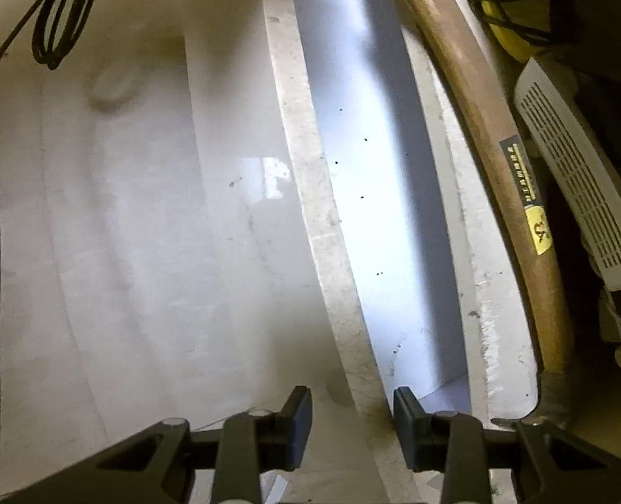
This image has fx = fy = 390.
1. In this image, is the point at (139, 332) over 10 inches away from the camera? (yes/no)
No.
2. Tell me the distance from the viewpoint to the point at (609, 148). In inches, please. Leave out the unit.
7.3
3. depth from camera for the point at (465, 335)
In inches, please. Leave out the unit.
8.6
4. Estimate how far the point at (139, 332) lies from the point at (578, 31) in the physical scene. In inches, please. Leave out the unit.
13.7
